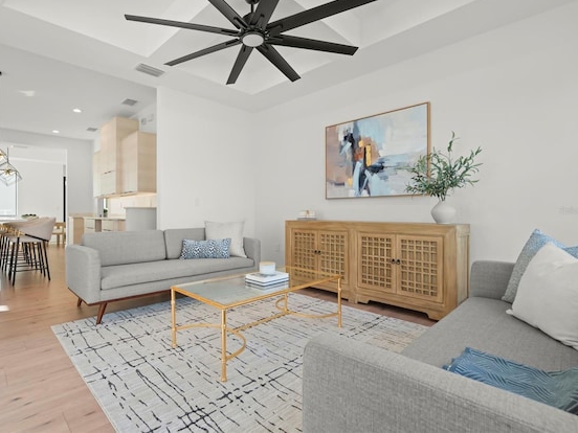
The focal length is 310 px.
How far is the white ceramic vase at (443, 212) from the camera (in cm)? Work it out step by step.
Opposite edges: (430, 212), (456, 212)
True size ≈ 24.4 cm
Size in the image = 456 − 430 = 26 px
Depth = focal length × true size / size in the image = 310 × 24.4 / 26 = 290.9 cm
